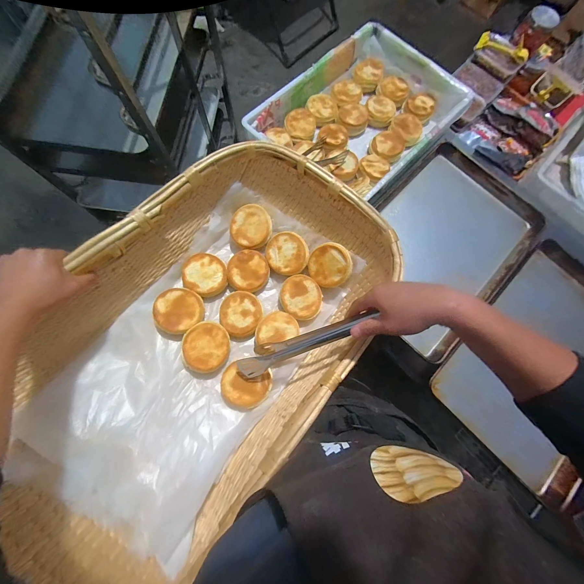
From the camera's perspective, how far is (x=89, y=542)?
377 millimetres

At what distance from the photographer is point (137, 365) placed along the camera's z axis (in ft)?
1.79

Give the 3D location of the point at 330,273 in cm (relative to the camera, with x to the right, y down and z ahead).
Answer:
(8.8, -4.3, 58.6)

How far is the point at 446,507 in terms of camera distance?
7.92 inches

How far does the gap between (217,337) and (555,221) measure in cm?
115.4

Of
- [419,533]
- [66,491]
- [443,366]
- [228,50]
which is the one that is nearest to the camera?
[419,533]

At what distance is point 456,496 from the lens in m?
0.21

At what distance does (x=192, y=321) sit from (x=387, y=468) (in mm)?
463

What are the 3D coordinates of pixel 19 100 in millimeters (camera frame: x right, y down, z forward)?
(-754, -531, 719)

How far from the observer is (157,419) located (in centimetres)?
51.6

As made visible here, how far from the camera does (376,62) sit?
901 millimetres

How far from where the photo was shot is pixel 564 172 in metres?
0.96

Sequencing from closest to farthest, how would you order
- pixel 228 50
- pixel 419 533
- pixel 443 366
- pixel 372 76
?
pixel 419 533, pixel 443 366, pixel 372 76, pixel 228 50

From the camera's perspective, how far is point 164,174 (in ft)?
2.26

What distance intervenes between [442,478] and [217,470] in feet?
1.34

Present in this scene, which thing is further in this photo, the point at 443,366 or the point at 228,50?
the point at 228,50

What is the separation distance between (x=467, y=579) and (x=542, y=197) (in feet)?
3.74

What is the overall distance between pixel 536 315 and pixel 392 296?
2.776ft

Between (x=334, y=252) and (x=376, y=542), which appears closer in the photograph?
(x=376, y=542)

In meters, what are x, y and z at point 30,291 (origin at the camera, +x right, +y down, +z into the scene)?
(-0.357, -0.001, 0.354)

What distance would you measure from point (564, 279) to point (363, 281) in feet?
2.21

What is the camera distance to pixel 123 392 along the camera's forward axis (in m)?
0.52
